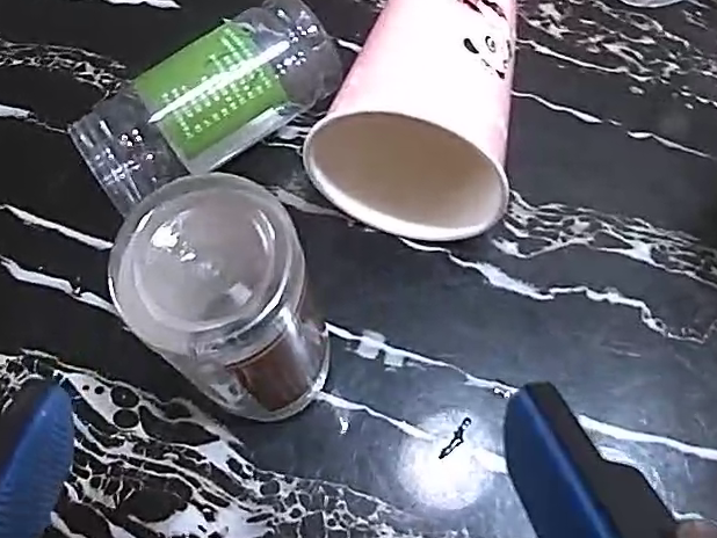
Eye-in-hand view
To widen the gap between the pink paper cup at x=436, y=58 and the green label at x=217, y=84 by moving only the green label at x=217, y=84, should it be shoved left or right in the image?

left

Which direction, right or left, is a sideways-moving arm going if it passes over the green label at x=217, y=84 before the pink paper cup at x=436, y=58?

right

